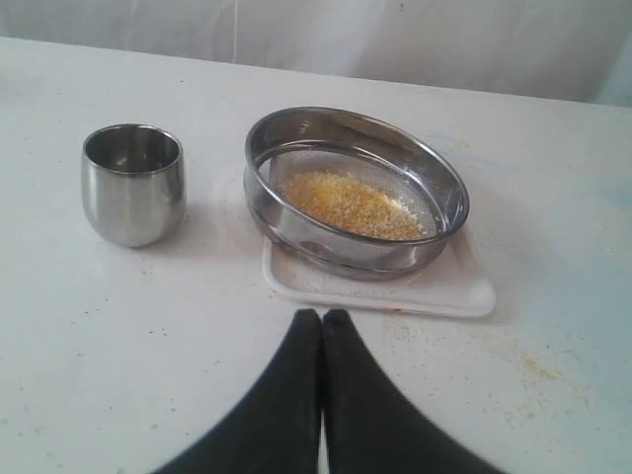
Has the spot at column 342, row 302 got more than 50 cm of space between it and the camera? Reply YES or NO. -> NO
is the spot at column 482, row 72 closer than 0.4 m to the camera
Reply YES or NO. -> NO
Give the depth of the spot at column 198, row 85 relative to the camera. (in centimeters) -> 62 cm
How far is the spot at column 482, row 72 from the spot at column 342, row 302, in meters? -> 0.61 m
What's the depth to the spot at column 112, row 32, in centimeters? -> 72 cm
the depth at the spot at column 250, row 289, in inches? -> 15 in
